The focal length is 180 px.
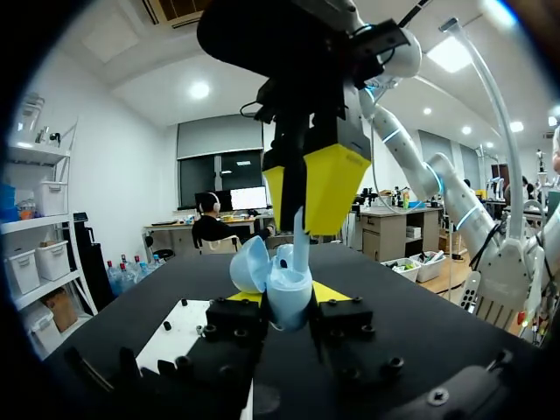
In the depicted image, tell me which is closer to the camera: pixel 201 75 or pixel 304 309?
pixel 304 309

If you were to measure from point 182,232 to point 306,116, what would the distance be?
121.75 inches

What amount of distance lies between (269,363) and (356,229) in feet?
7.060

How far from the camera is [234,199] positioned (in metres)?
2.719

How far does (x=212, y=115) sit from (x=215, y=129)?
0.290m

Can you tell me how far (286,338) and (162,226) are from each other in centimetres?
248.7

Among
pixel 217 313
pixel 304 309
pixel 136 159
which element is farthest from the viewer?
pixel 136 159

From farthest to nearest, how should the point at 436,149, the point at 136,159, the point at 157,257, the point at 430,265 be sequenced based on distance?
the point at 436,149
the point at 136,159
the point at 157,257
the point at 430,265

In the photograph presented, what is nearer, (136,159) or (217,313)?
(217,313)

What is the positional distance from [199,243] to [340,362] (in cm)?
175.2

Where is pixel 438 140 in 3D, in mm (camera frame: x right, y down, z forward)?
(3742, -1823, 3163)

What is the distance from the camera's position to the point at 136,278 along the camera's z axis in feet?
3.678

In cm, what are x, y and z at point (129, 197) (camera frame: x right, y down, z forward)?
(-212.2, -21.9, 178.1)

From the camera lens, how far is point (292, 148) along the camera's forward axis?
98mm

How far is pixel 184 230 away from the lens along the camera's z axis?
2645 millimetres

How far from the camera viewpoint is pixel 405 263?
155.3cm

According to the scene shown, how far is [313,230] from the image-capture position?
0.077 m

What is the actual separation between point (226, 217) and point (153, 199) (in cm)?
145.0

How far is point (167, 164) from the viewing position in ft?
8.955

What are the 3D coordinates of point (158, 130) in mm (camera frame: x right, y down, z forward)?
(-2294, -1468, 2422)

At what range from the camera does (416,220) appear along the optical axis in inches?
72.07

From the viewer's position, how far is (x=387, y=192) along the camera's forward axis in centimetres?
238.7

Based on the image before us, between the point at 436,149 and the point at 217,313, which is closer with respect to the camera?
the point at 217,313
